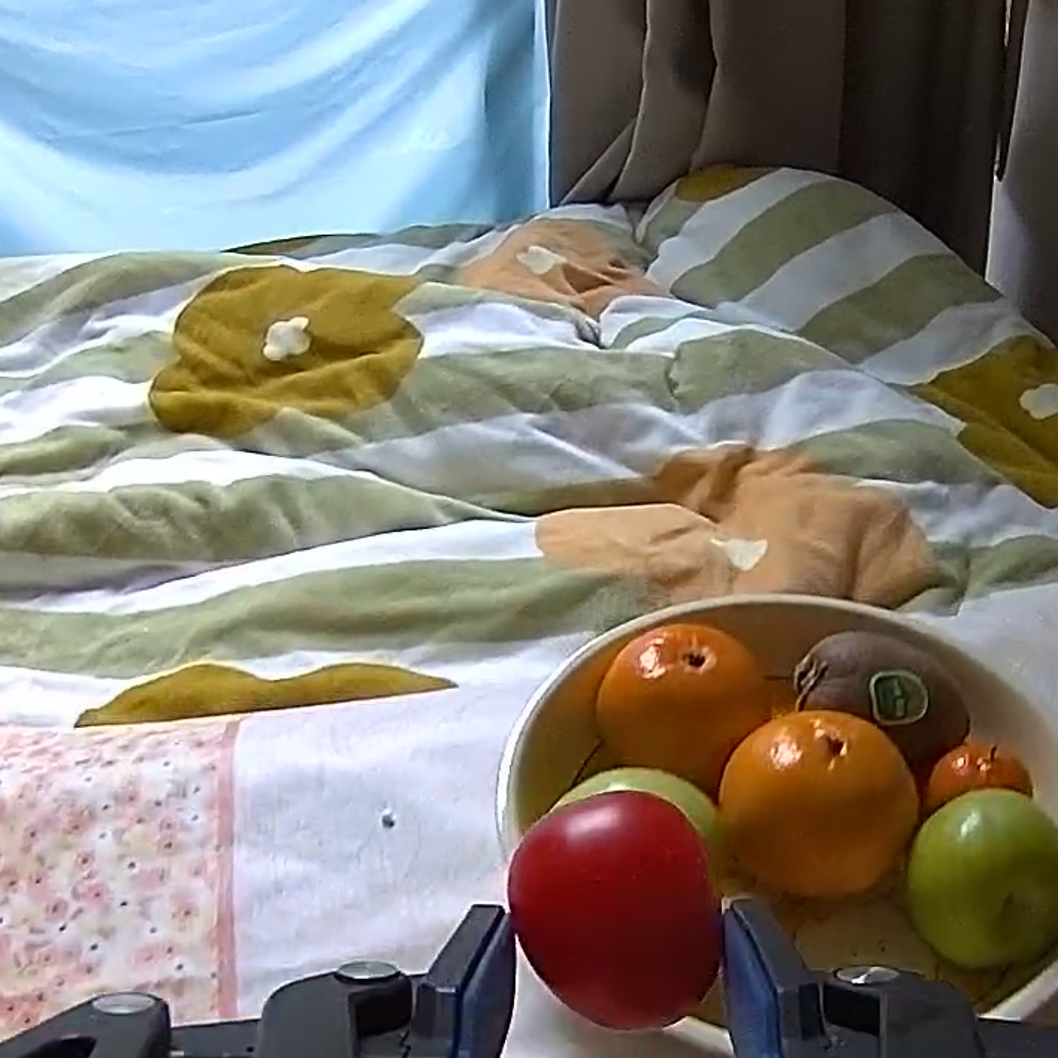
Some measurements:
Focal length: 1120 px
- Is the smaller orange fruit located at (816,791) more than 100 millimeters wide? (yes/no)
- no
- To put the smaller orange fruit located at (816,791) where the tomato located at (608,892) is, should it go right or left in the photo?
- left
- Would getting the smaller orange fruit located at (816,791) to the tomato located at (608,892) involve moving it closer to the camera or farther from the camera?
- closer
